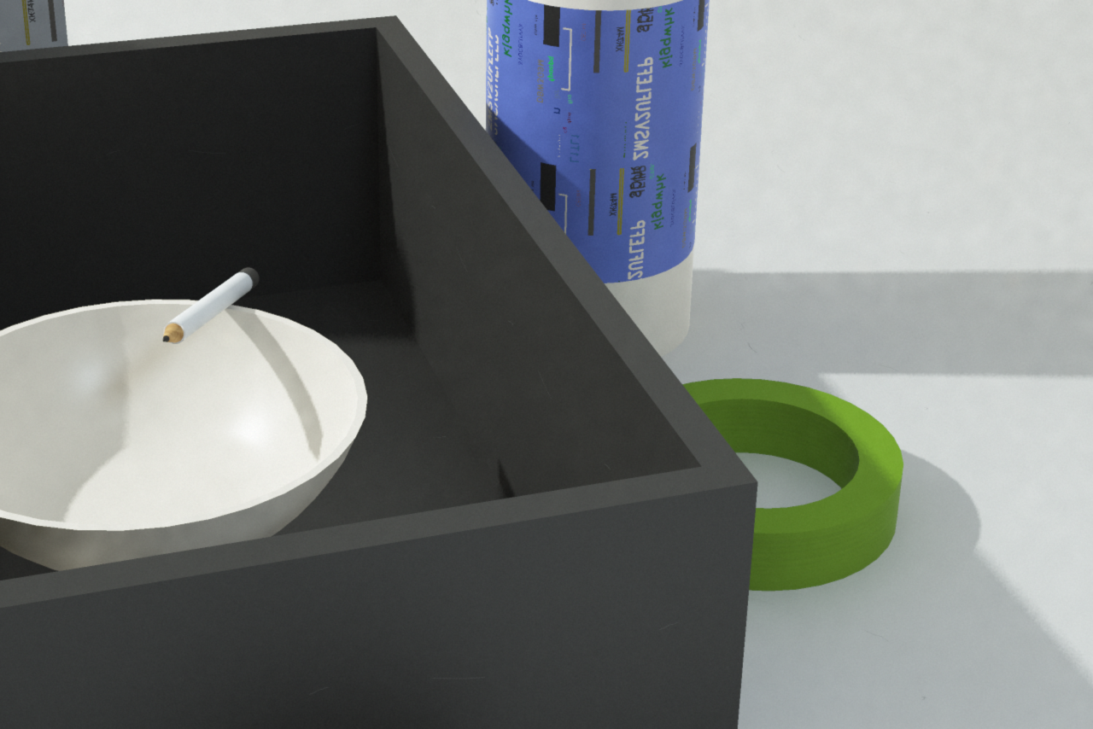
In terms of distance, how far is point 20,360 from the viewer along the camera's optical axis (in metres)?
0.708

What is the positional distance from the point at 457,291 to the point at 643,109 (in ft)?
0.332

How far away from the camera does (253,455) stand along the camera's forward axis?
70.9cm

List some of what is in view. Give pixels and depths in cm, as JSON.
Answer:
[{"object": "pen", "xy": [210, 306], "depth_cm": 70.0}]

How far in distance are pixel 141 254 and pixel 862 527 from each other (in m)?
0.334

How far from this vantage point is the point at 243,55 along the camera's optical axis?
0.861m

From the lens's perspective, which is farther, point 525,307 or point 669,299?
point 669,299

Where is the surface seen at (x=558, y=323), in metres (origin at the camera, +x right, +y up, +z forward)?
(0.004, 0.013, 0.687)

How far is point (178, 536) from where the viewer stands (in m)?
0.612

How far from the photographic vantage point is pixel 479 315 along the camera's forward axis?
2.560 feet

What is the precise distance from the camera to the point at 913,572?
74.8cm

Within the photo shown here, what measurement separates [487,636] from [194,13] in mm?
742

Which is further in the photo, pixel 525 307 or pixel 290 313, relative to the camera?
pixel 290 313

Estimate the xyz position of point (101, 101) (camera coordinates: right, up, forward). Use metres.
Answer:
(-0.179, 0.106, 0.851)

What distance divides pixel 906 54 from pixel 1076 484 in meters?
0.453

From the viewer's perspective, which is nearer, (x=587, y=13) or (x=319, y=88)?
(x=587, y=13)

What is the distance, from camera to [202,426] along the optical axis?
72.1cm

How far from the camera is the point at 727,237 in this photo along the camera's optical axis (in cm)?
98.2
